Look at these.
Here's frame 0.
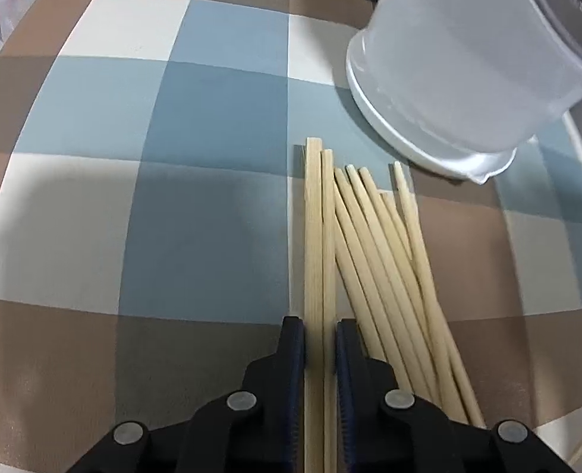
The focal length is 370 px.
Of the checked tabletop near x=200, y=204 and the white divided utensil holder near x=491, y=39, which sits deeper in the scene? checked tabletop
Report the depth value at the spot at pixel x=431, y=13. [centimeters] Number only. 10.9
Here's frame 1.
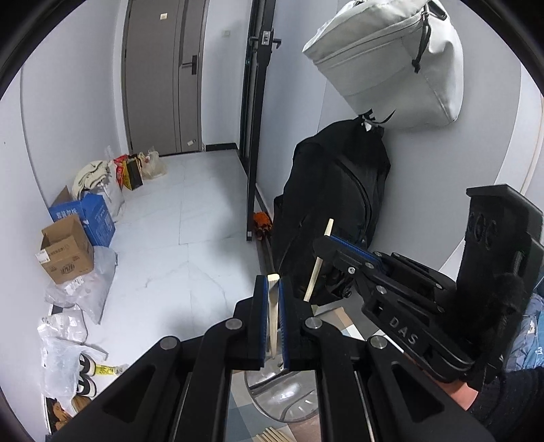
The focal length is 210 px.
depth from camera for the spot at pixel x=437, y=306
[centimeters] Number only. 9.5
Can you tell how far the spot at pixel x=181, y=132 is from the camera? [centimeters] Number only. 193.8
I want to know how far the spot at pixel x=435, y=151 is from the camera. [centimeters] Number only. 24.7
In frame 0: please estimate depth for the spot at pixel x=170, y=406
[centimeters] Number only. 11.1
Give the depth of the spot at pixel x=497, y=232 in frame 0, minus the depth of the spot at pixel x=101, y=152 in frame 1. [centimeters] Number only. -110.6
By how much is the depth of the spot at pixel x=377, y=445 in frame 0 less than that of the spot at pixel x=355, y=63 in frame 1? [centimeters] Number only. 10.2
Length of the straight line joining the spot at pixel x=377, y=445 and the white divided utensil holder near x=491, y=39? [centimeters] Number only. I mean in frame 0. 12.6
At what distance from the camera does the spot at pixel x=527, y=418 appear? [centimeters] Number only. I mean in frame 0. 14.0
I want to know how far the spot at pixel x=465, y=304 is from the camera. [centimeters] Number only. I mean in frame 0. 15.5
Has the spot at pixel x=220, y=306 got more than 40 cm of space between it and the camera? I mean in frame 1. yes
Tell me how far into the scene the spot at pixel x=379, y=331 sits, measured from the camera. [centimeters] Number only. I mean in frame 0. 13.7
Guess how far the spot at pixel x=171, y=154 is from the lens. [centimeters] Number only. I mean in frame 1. 204.8
